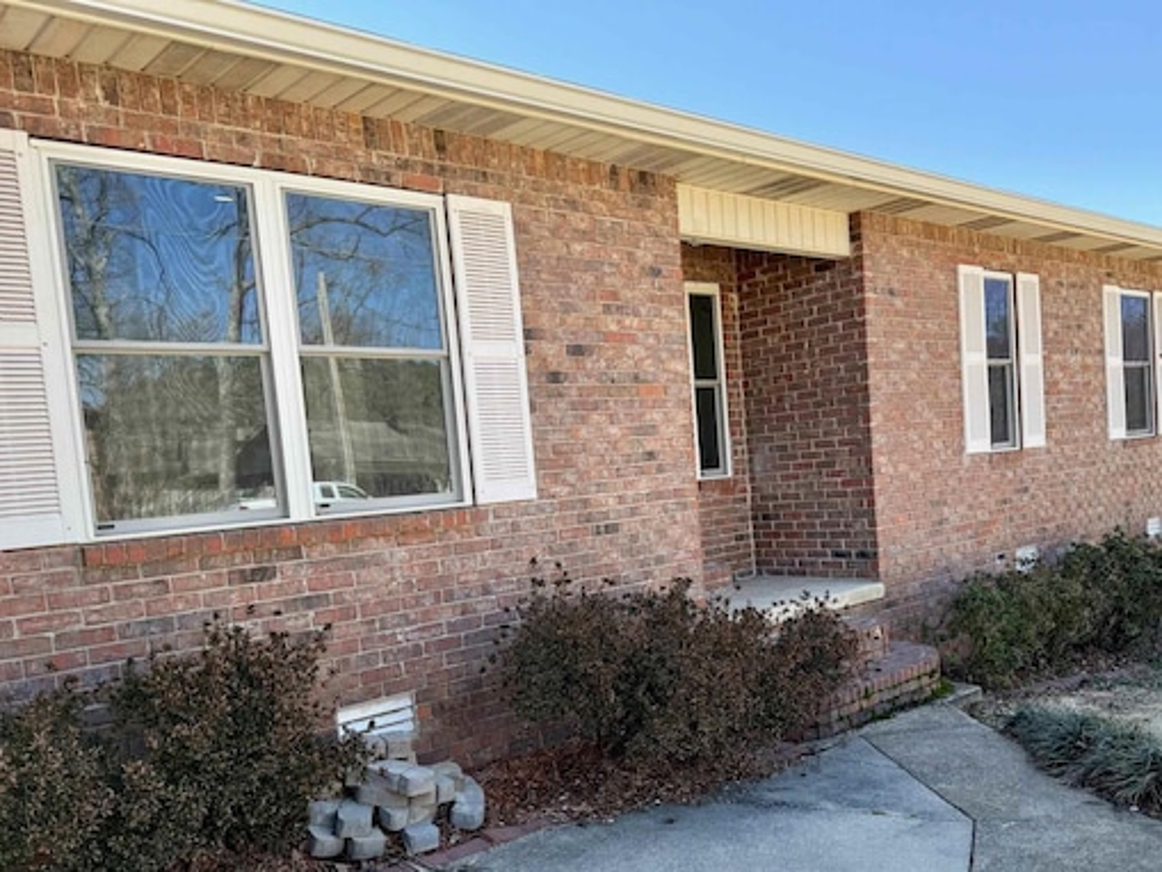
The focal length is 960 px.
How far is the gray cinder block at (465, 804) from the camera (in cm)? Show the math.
Edges: (467, 776), (467, 831)
Actual span ~ 25.2 cm
Span in pixels = 831 - 776 = 55 px
Depth = focal length * actual span / span in pixels = 960 * 25.2 / 55 = 439.9 cm
